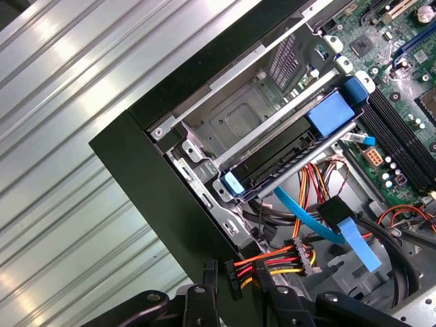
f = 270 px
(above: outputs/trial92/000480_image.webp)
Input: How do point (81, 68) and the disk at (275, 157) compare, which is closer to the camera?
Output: disk at (275, 157)
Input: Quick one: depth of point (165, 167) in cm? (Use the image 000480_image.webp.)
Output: 17.7
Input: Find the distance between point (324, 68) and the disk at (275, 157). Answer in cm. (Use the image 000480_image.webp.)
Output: 8.0
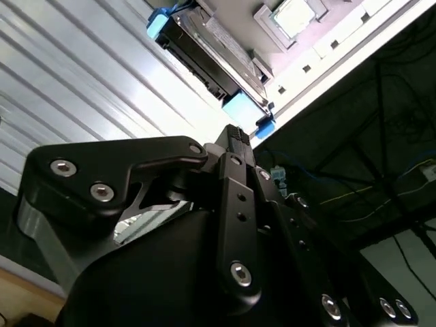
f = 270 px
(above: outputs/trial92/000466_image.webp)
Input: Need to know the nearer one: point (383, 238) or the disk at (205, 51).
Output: disk at (205, 51)
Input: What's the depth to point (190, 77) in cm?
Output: 35.0
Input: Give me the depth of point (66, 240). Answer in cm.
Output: 6.7
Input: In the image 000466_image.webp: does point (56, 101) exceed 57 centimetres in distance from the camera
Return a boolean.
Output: false
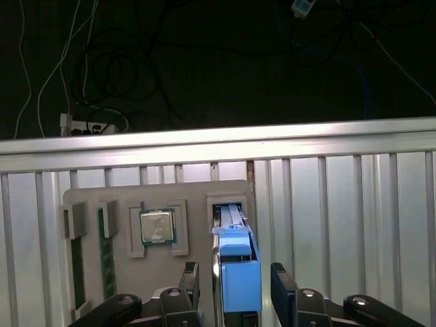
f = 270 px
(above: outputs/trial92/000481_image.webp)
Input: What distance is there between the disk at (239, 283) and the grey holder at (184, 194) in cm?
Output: 16.1
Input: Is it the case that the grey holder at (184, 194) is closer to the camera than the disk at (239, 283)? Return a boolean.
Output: false
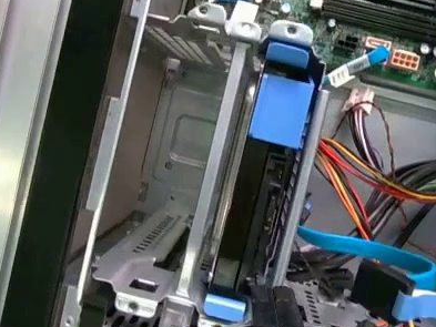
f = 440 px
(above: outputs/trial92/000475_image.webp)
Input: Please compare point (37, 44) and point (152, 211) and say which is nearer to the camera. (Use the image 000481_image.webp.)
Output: point (152, 211)
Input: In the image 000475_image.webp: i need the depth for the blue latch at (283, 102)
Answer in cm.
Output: 17.3
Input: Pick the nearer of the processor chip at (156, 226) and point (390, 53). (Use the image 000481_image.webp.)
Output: processor chip at (156, 226)
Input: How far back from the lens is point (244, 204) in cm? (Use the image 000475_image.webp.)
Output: 18.3
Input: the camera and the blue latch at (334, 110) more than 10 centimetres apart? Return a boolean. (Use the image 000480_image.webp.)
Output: true
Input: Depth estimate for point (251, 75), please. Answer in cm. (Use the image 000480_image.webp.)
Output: 32.2
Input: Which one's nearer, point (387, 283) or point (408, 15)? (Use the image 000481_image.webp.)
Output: point (387, 283)
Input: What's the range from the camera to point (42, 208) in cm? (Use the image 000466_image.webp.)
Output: 6.9
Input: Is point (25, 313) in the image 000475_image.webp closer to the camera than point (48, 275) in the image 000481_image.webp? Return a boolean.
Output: true
